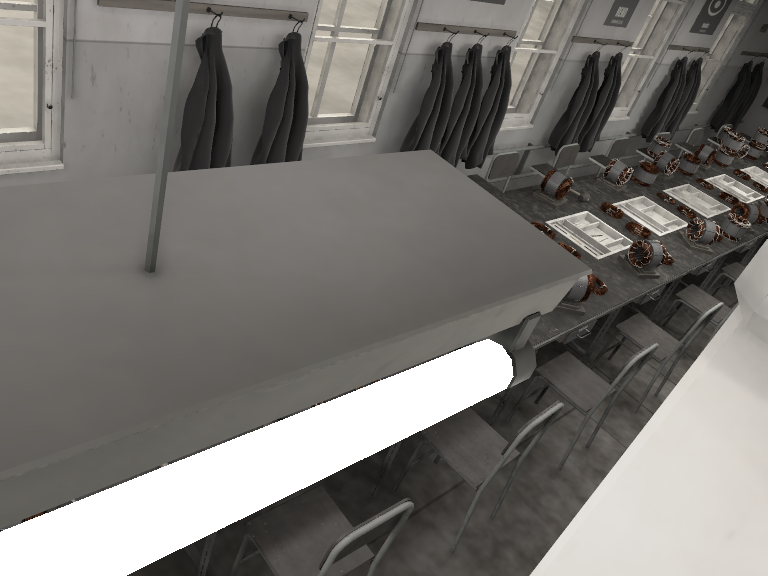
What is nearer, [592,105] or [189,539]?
[189,539]

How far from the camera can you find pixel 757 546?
2.138 ft

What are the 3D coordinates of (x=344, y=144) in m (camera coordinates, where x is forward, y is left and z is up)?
(4.679, 0.280, 1.017)

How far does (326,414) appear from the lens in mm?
398

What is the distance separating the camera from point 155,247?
329mm

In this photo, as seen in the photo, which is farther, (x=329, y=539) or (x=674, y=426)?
(x=329, y=539)

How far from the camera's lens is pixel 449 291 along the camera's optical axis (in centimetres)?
40.9

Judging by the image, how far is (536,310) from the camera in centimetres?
49.4

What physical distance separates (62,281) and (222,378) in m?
0.09

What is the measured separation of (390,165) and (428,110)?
438.0 cm

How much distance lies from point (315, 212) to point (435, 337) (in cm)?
11.6

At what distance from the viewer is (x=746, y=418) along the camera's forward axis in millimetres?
633

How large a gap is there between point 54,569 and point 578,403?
351.4 cm

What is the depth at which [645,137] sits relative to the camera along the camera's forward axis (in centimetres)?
796.8

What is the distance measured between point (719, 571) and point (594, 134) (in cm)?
654.6

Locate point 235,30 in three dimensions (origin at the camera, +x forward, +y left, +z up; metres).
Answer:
(3.570, 0.803, 1.392)

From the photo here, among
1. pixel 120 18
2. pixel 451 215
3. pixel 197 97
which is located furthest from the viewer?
pixel 197 97

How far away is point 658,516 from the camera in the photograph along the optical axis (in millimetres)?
722

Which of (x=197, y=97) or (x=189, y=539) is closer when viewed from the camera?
(x=189, y=539)

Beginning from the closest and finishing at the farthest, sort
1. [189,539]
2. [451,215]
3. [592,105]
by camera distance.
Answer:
[189,539] < [451,215] < [592,105]

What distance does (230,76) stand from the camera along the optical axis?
12.223 feet

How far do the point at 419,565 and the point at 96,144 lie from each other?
8.658 feet

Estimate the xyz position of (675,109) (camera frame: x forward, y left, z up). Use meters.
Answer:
(8.015, -3.539, 2.167)
